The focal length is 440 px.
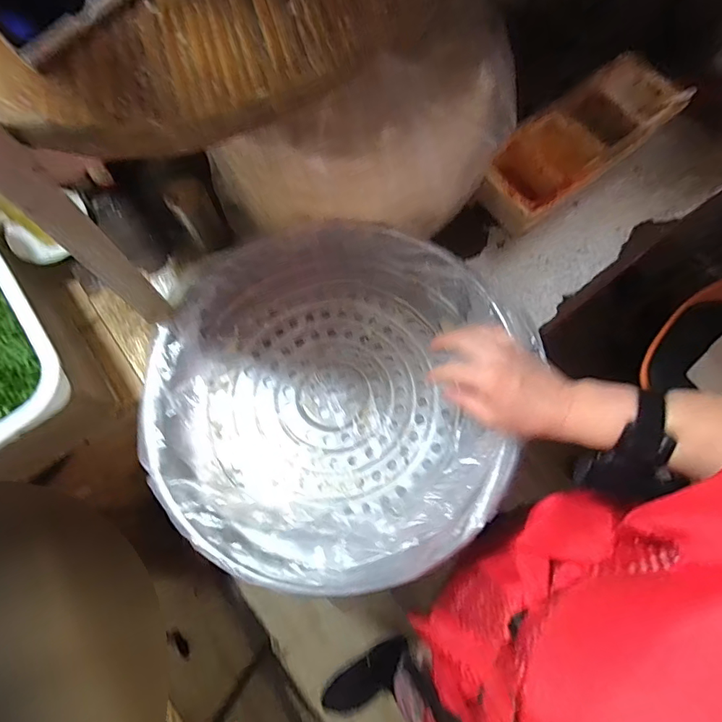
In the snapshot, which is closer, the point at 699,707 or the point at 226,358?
the point at 699,707

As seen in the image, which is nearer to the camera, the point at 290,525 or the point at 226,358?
the point at 290,525

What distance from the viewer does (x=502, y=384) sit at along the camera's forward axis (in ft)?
1.276

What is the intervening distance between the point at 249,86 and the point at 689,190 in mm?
674

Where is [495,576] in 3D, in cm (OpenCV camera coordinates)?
(12.9, 20.7, 42.2)

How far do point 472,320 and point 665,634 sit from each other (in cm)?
40.8

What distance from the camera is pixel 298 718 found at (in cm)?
104.5

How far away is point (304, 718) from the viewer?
3.478 ft

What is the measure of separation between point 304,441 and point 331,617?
85.7 cm

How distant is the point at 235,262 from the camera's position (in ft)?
1.812

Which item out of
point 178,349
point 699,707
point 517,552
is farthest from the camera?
point 178,349

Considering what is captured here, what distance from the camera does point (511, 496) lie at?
25.50 inches

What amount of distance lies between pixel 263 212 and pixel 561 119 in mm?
426

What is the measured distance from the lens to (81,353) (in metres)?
0.620

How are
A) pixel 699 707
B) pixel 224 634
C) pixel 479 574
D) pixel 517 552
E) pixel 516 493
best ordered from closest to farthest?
1. pixel 699 707
2. pixel 517 552
3. pixel 479 574
4. pixel 516 493
5. pixel 224 634

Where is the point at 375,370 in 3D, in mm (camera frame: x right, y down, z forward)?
(19, 12, 564)

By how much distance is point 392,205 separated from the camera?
1.695ft

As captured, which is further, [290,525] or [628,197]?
[628,197]

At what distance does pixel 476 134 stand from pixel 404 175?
0.302 ft

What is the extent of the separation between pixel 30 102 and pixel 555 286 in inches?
22.96

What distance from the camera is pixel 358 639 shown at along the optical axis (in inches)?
45.41

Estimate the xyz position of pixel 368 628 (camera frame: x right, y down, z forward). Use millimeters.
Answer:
(20, 706, 1162)

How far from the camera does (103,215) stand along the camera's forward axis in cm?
65.1
